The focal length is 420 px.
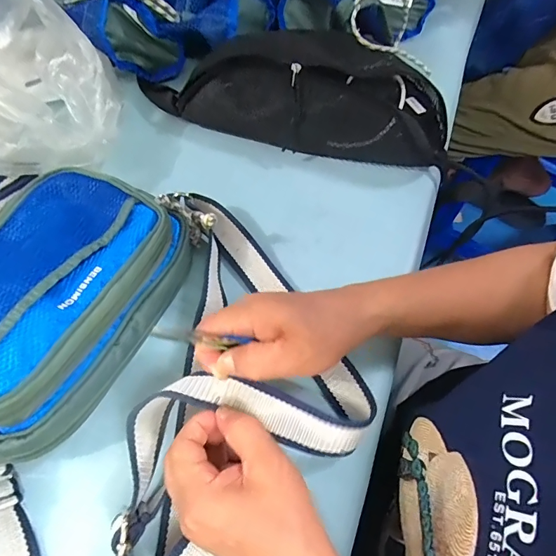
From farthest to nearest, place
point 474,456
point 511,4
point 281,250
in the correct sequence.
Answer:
point 511,4 > point 281,250 > point 474,456

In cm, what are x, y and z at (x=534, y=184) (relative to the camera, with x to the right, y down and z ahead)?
(59.5, -21.6, 96.9)

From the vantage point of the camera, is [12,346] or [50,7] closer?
[12,346]

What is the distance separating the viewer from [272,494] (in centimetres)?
22.8

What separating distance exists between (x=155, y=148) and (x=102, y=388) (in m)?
0.269

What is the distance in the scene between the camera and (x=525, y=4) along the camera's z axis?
74.7 centimetres

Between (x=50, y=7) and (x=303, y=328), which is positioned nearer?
(x=303, y=328)

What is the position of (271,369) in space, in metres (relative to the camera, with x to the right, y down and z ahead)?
(-0.004, 0.055, 0.251)

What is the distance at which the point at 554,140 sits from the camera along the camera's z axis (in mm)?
708

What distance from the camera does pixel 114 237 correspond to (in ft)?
1.056

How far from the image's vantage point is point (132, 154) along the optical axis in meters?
0.450

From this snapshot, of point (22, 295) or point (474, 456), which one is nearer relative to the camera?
point (474, 456)

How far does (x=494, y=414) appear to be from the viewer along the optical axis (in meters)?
0.236

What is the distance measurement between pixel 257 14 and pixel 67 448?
1.530 ft

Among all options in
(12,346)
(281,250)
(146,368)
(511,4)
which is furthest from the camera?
(511,4)

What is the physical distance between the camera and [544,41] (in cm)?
76.6

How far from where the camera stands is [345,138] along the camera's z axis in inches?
16.51

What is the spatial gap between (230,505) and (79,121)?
368mm

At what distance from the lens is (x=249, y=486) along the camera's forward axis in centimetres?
22.9

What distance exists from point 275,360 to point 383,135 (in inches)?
10.47

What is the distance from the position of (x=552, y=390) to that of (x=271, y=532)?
6.47 inches

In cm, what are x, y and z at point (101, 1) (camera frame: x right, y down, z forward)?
(-17.8, -27.8, 42.0)

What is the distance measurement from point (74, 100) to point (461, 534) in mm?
466
